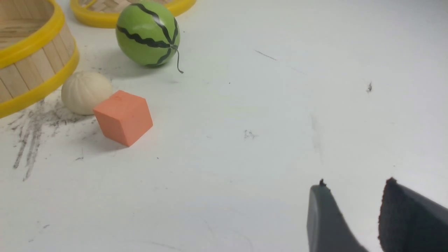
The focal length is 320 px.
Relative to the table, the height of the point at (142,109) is 2.8 centimetres.
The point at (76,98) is 2.7 centimetres above the table.
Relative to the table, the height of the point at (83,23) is 0.0 centimetres.
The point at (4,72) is 4.9 centimetres above the table.
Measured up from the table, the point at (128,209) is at 0.0 centimetres.
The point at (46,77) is 2.2 centimetres above the table.
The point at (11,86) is 3.1 centimetres above the table.
